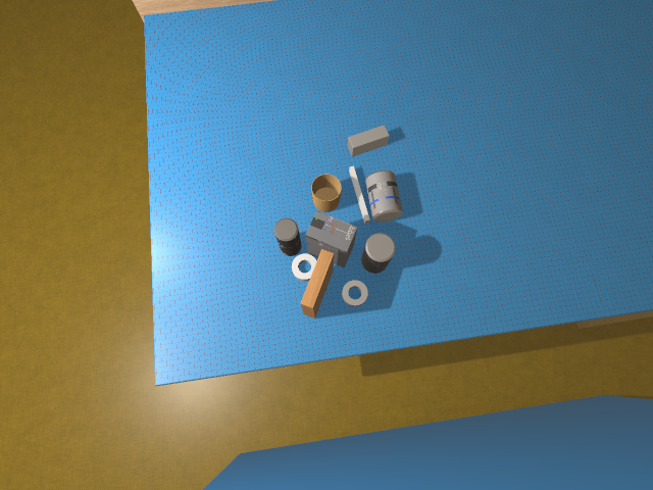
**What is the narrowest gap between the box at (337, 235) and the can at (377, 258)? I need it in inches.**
1.1 inches

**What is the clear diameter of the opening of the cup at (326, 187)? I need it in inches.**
2.7 inches

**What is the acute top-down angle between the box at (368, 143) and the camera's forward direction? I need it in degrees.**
69°

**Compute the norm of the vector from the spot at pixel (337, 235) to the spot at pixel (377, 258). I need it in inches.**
4.0 inches

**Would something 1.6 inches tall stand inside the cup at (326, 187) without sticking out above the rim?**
yes

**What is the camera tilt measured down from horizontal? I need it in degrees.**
73°

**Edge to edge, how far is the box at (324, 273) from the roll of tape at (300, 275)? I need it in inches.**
0.3 inches

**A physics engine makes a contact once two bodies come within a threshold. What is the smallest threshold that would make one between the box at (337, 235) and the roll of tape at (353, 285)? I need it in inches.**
1.5 inches

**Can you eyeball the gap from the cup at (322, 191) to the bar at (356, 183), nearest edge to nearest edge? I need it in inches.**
1.7 inches

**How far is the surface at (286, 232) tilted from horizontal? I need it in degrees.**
1°

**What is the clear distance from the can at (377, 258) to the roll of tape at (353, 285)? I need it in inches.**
1.3 inches

